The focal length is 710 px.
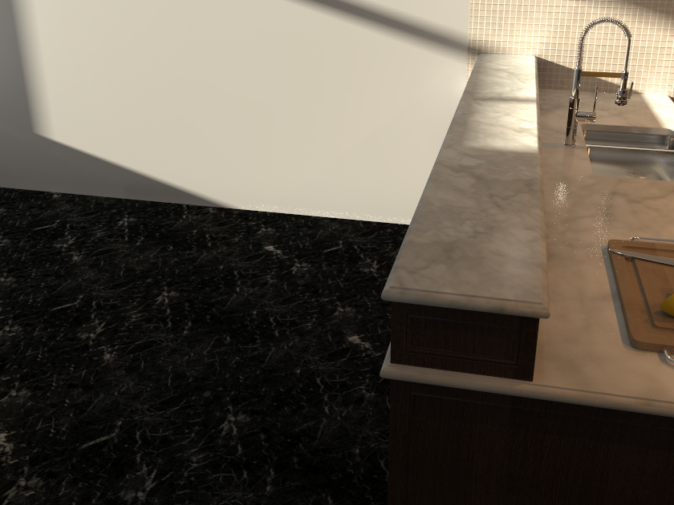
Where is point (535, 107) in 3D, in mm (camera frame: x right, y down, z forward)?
(788, -573, 2746)

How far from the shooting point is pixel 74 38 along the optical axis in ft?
14.7

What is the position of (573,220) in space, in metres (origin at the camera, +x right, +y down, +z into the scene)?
(0.74, -0.10, 2.19)

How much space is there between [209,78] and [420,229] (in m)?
3.06

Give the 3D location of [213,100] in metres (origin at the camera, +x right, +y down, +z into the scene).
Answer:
(-0.78, -0.96, 4.43)

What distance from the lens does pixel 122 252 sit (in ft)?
13.6

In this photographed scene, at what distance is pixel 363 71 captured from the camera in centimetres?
411

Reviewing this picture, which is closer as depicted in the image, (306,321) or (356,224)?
(306,321)

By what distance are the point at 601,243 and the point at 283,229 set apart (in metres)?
2.62

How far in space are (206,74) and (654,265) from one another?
3.22 m

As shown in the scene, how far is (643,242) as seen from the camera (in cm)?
198

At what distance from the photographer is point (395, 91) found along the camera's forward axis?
4116mm

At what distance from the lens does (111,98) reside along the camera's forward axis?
4.61m

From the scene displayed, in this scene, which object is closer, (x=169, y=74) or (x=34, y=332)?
(x=34, y=332)

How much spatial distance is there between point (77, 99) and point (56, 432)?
8.68 ft

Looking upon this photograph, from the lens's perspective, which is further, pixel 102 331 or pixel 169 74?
pixel 169 74

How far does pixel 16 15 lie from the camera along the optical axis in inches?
178

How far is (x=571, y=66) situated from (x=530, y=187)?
7.21ft

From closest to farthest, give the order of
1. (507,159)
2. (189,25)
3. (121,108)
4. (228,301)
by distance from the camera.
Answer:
(507,159), (228,301), (189,25), (121,108)

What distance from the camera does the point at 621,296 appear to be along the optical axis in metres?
1.70

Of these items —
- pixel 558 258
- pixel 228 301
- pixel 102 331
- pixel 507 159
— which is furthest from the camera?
pixel 228 301

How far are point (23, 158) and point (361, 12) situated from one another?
262 centimetres

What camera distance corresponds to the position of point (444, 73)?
13.1 feet
